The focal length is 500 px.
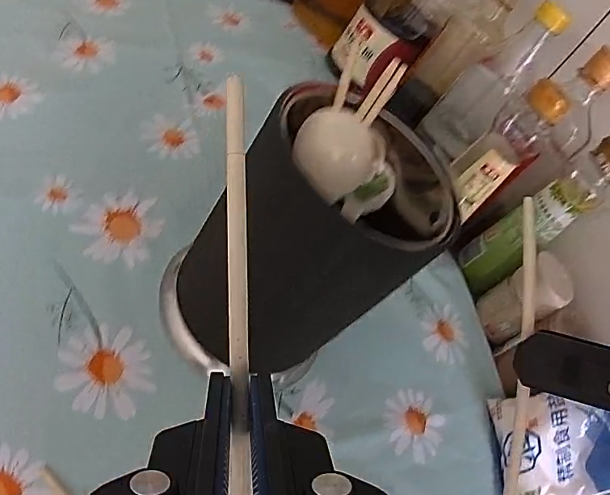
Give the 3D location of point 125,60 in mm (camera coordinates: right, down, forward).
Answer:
(-166, -180, 430)

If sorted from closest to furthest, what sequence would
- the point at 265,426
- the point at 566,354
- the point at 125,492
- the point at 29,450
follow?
the point at 125,492, the point at 265,426, the point at 566,354, the point at 29,450

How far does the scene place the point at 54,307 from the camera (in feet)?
0.909

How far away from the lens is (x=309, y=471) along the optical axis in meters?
0.085

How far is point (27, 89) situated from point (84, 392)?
261 mm

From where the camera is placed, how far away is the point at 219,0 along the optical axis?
0.575 m

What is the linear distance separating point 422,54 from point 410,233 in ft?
1.071

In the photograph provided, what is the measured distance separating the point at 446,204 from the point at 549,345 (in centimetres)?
11.2

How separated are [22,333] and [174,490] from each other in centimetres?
23.4

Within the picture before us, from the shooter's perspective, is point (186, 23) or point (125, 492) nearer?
point (125, 492)

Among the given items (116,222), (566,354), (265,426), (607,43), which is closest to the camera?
(265,426)

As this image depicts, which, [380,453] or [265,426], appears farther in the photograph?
[380,453]

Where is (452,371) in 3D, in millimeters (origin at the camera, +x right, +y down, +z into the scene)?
(129, 105, 410)

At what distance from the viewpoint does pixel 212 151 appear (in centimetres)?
41.5

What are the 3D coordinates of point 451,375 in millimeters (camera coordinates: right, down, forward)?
(128, 108, 408)

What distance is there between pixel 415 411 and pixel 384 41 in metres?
0.391

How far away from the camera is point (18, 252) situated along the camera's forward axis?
283mm

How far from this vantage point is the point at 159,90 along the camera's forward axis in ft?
1.401

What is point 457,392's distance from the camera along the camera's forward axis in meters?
0.401

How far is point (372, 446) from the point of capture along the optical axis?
0.332 meters

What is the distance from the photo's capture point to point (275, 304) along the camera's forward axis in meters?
0.245

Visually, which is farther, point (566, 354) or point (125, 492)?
point (566, 354)

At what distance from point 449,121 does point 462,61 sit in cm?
6.7
